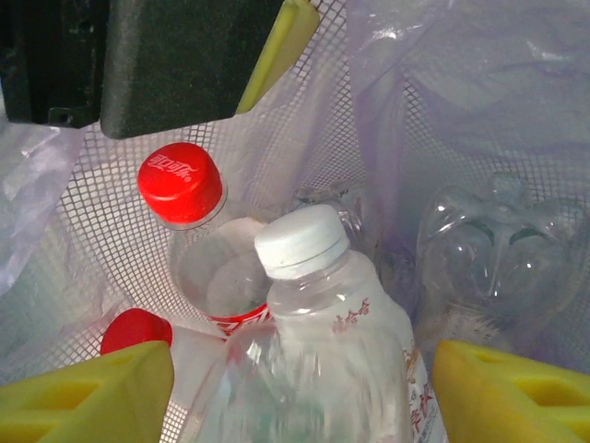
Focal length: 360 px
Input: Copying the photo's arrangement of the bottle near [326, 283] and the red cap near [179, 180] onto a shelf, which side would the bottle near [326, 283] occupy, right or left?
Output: Right.
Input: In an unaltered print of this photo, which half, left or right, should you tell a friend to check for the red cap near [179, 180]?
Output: Left.
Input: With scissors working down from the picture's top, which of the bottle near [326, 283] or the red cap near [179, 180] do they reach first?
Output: The red cap.
